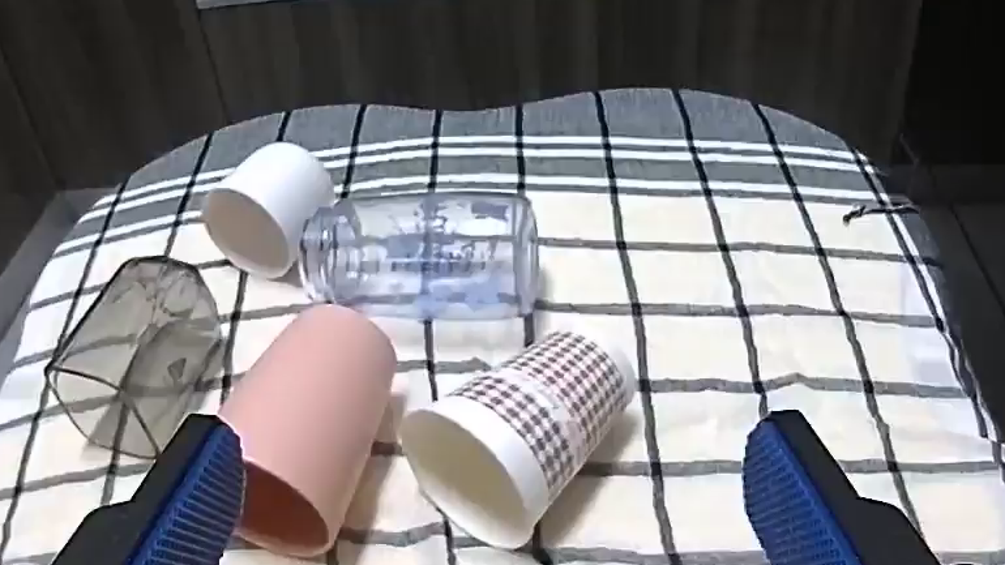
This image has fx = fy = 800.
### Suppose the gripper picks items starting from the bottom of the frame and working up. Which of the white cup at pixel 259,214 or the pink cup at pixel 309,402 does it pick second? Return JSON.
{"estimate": "the white cup"}

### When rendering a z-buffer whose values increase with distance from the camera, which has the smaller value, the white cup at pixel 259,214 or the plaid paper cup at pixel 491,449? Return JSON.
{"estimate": "the plaid paper cup"}

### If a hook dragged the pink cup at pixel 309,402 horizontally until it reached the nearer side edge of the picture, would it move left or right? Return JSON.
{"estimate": "left"}

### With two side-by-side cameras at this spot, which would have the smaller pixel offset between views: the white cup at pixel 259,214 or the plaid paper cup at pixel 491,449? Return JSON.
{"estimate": "the white cup"}

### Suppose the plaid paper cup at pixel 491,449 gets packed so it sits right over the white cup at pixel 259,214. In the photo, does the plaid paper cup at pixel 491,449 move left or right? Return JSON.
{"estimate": "left"}

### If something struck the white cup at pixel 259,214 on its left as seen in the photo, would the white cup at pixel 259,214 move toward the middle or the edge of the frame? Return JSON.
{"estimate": "the middle"}

